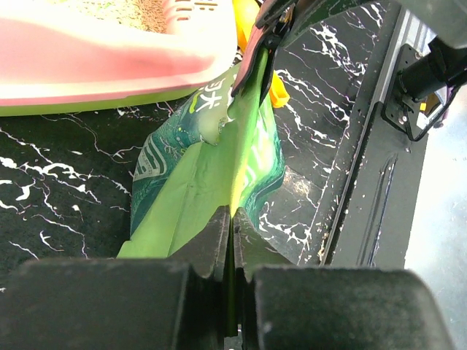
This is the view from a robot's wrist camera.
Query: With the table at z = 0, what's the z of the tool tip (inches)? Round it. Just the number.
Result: 7
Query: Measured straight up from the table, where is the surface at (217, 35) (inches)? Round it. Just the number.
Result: 4
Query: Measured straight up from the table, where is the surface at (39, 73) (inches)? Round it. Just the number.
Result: 4
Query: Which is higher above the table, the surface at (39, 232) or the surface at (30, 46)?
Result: surface at (30, 46)
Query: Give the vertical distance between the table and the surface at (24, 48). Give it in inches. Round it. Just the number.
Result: 5
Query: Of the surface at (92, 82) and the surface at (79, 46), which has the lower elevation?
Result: surface at (92, 82)
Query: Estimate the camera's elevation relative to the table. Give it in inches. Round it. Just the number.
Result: 13
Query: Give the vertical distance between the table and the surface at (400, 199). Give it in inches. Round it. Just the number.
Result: 0
